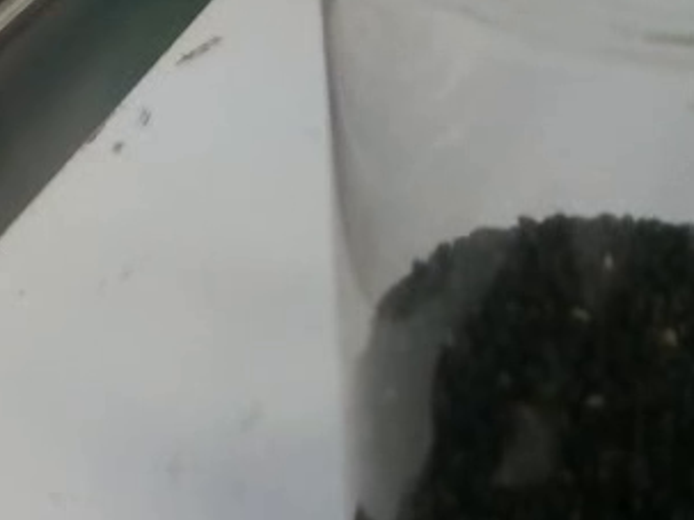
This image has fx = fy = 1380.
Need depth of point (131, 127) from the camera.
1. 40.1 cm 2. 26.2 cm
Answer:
1. 40.1 cm
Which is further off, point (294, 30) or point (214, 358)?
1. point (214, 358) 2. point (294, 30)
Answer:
2. point (294, 30)
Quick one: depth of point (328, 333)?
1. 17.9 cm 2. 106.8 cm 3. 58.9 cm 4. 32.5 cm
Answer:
4. 32.5 cm
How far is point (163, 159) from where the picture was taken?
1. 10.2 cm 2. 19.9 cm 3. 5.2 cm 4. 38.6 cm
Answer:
4. 38.6 cm
